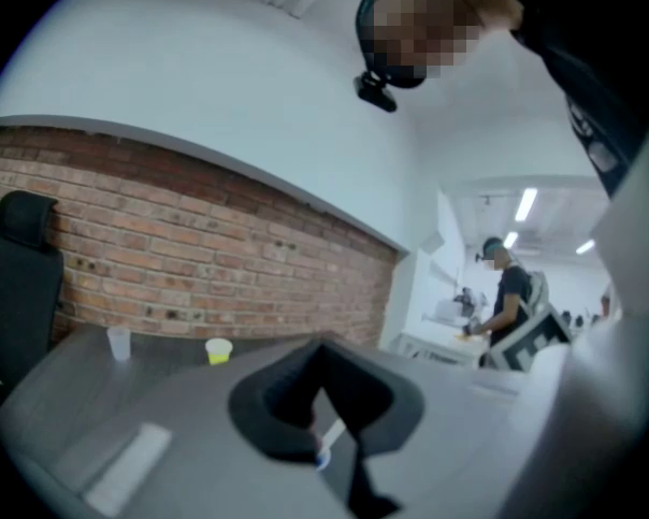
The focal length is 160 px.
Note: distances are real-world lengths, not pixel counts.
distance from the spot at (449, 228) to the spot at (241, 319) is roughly 315.6 cm
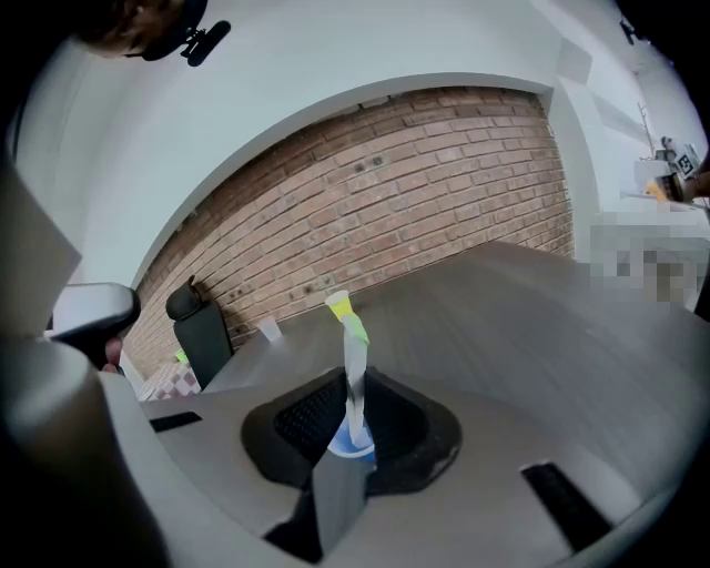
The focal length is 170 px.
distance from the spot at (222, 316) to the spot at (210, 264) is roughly 27.4 cm
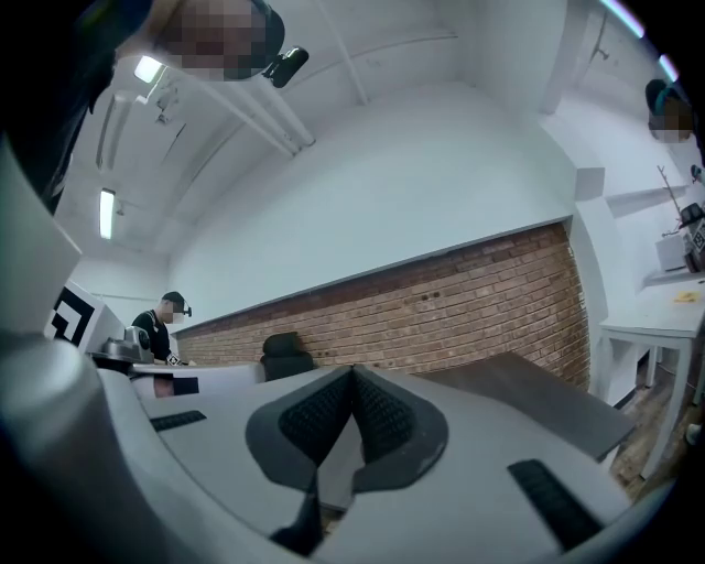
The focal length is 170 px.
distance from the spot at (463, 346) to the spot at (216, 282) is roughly 222.4 cm
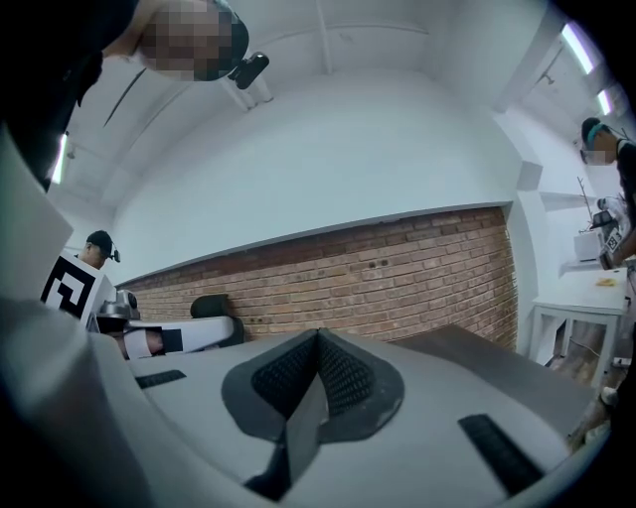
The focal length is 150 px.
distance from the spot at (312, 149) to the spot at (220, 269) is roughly 98.7 cm
